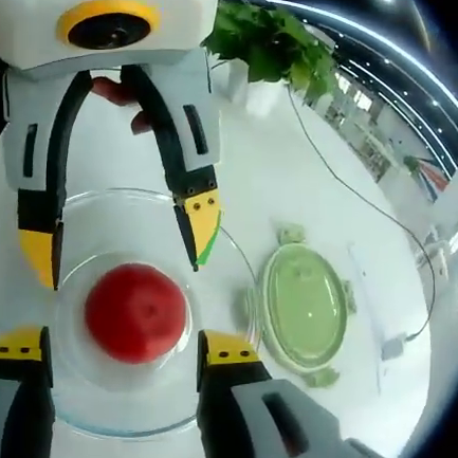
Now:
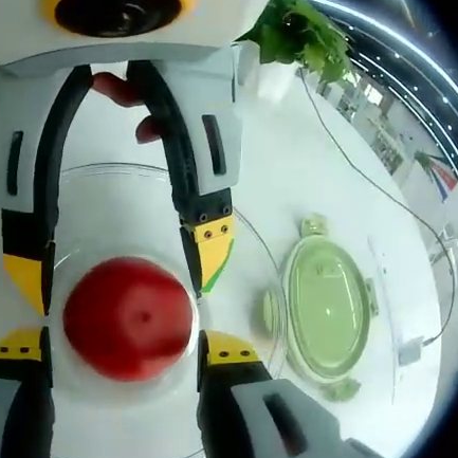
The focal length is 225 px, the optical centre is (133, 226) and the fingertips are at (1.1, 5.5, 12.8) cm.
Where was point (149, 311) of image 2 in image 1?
[151, 304]
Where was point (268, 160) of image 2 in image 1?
[251, 175]
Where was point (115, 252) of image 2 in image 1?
[117, 259]
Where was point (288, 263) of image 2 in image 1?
[266, 268]
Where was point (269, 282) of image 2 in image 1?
[248, 284]
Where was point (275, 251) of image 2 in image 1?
[253, 258]
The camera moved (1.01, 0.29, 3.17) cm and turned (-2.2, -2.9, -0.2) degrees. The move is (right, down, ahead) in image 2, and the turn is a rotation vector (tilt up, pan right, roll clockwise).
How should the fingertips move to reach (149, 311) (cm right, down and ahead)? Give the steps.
Match in image 1: (151, 304)
Lens distortion: small
Without the rotation = (151, 304) rotated by (2.2, 2.9, 0.2) degrees = (162, 295)
Disparity in y = 295 - 311 = -16 px
Pixels from centre = 295 - 226 = 69 px
Depth = (focal length × move down - pixels from centre × move ahead) / disparity = (225 × 0.29 - 69 × 3.17) / (-16) = (65.25 - 218.73) / (-16) = -153.48 / (-16) = 9.6 cm
Right of the camera ≈ 0.7 cm
Down from the camera ≈ 3.8 cm
Offset = (right, down, depth) - fingertips = (0.7, 3.8, 9.6) - (1.1, 5.5, 12.8) = (-0.4, -1.7, -3.2) cm
Would the fingertips close on that exact spot? maybe
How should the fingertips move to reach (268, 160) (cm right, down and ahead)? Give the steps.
Match in image 1: (251, 175)
Lens distortion: too large to triangulate
Depth ≈ 26.1 cm
Right of the camera ≈ 18.5 cm
Down from the camera ≈ -9.1 cm
Offset = (right, down, depth) - fingertips = (18.5, -9.1, 26.1) - (1.1, 5.5, 12.8) = (17.4, -14.6, 13.3) cm
Would the fingertips close on that exact spot? no
